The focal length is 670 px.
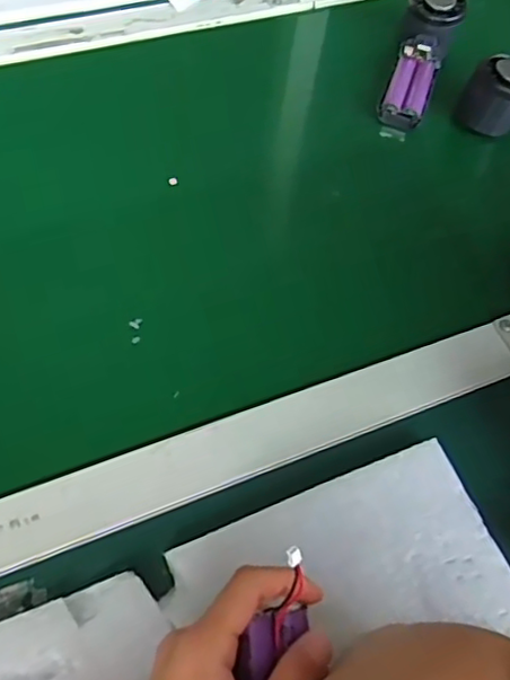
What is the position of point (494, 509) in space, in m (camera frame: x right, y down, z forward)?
(0.142, 0.097, 0.421)

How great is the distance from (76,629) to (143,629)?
3.5 cm

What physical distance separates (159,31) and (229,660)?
561 mm

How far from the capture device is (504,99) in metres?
0.561

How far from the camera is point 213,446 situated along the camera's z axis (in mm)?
432

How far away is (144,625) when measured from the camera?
37.6cm

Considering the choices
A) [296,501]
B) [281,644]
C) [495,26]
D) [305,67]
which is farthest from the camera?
[495,26]

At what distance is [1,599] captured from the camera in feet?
1.260

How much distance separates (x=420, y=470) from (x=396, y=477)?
0.055 feet

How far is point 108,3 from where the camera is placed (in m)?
0.634

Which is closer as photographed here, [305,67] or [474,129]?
[474,129]

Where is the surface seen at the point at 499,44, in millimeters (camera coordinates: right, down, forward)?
(356, -430, 927)

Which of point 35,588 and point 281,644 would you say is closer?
point 281,644

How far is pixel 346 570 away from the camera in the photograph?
0.395 m

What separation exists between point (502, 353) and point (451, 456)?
0.095m

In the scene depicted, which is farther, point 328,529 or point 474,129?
point 474,129

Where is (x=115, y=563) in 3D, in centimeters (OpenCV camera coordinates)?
(-7.8, 12.1, 39.4)

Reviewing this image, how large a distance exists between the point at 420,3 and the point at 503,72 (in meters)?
0.118

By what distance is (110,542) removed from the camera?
0.404 meters

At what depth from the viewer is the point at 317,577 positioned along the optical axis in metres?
0.392

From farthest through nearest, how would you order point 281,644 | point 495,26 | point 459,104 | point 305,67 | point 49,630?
point 495,26, point 305,67, point 459,104, point 49,630, point 281,644

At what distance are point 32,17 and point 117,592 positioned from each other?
0.525 meters

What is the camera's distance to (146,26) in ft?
2.080
